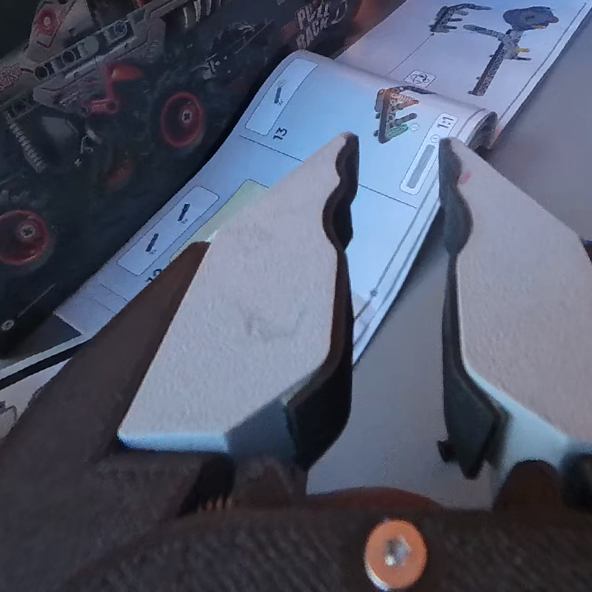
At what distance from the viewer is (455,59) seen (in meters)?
0.310

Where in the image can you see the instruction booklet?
(311,141)

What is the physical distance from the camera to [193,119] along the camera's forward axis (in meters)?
0.265

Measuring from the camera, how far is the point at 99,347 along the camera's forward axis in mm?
85

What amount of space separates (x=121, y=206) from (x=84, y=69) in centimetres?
6.7

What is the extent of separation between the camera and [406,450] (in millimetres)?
200

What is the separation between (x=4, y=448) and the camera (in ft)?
0.249

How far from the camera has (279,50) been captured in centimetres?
29.1

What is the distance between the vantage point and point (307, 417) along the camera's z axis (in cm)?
7.5

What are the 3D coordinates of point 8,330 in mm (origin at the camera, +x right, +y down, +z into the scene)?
(-111, 9, 245)

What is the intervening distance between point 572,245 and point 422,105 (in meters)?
0.181

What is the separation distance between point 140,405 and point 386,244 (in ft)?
0.567

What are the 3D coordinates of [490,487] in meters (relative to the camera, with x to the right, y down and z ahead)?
(0.068, 0.064, 0.187)

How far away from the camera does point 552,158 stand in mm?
257
